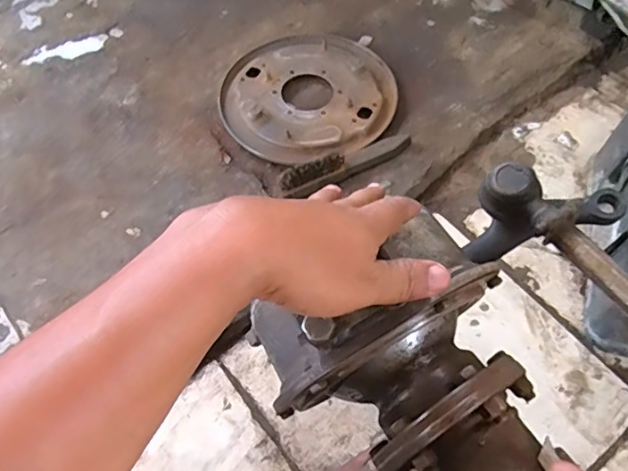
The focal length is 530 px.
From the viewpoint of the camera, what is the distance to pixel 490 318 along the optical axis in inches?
28.73

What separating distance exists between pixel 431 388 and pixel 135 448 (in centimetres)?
20.6

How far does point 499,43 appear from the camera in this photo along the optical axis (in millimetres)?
947

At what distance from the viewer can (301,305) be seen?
252 mm

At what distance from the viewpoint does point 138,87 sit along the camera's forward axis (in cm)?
92.5

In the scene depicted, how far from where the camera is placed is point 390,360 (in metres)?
0.364

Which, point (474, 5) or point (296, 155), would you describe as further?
point (474, 5)

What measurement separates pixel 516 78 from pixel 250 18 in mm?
492

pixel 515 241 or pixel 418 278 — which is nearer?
pixel 418 278

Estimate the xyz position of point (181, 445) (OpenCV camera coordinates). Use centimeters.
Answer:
(-16.3, 25.9, 64.8)

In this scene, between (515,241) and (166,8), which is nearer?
(515,241)

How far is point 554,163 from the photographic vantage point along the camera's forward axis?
0.849 metres

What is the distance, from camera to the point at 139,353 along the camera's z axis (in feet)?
0.704

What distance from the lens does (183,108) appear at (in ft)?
2.963

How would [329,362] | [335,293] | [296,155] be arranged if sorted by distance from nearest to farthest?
[335,293], [329,362], [296,155]

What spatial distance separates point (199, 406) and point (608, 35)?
917mm

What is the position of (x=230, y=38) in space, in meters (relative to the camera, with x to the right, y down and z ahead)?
(-0.153, -0.360, 0.964)

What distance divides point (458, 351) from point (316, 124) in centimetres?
55.8

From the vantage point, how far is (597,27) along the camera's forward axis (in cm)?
94.2

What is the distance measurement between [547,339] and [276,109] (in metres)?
0.534

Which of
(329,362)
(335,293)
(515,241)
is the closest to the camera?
(335,293)

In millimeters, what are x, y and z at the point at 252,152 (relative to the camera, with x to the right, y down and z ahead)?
(-101, -135, 853)

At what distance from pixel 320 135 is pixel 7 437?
706 mm
